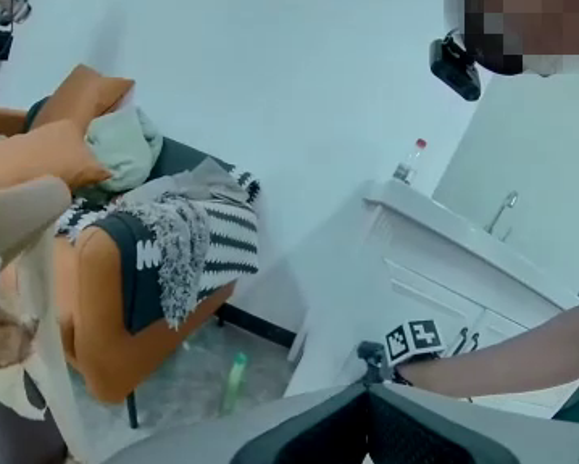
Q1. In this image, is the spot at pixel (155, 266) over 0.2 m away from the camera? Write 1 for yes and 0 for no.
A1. 1

